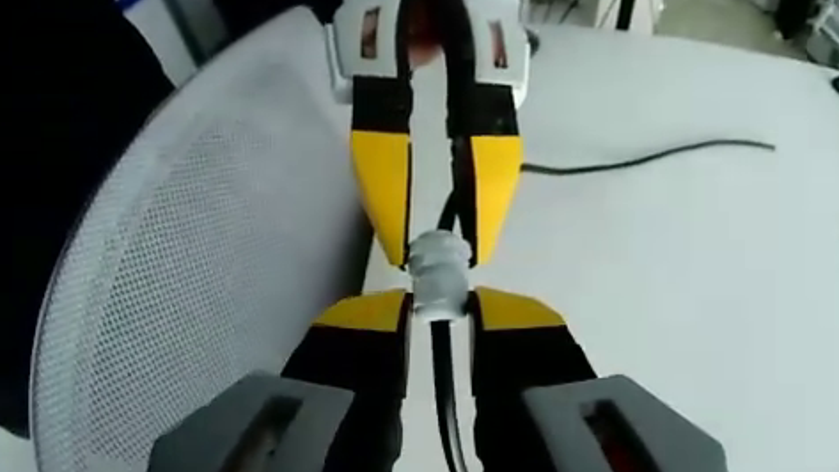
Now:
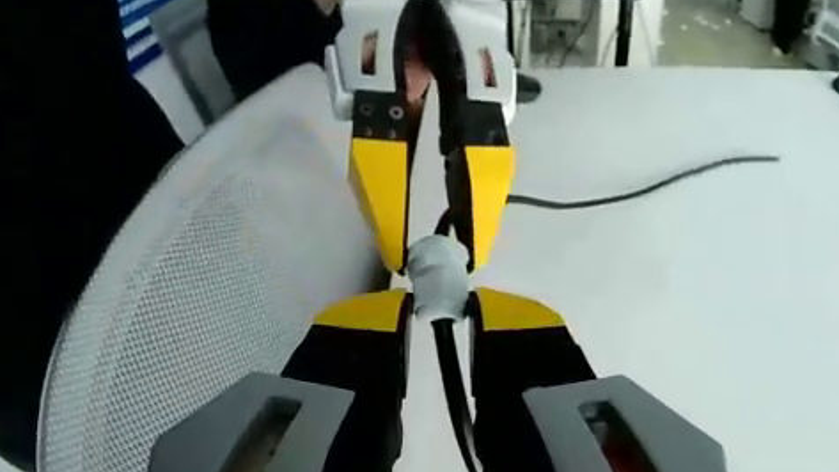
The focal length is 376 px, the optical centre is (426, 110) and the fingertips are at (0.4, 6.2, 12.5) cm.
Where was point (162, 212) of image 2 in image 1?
[149, 163]
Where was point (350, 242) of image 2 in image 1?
[336, 196]
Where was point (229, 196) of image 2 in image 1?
[217, 147]
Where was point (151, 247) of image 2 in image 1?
[137, 202]
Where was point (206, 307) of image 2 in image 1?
[191, 267]
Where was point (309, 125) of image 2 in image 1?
[300, 74]
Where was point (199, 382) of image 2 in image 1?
[184, 350]
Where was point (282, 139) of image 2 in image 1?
[272, 87]
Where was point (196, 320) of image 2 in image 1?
[178, 281]
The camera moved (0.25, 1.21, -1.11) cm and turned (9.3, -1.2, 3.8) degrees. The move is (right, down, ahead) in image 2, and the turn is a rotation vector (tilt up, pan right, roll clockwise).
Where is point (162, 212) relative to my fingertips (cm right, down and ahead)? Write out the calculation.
In image 1: (149, 163)
Lens distortion: too large to triangulate
Depth by eye: about 18.9 cm
Right of the camera: about -16.8 cm
Down from the camera: about 6.5 cm
Offset = (right, down, depth) - fingertips = (-16.8, 6.5, 18.9) - (0.4, 6.2, 12.5) = (-17.2, 0.3, 6.4) cm
Between the fingers? no
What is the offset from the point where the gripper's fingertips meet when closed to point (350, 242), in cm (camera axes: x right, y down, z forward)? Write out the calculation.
In image 1: (336, 196)
Lens distortion: too large to triangulate
Depth by eye: about 32.1 cm
Right of the camera: about -6.9 cm
Down from the camera: about 12.0 cm
Offset = (right, down, depth) - fingertips = (-6.9, 12.0, 32.1) - (0.4, 6.2, 12.5) = (-7.3, 5.8, 19.6) cm
Between the fingers? no
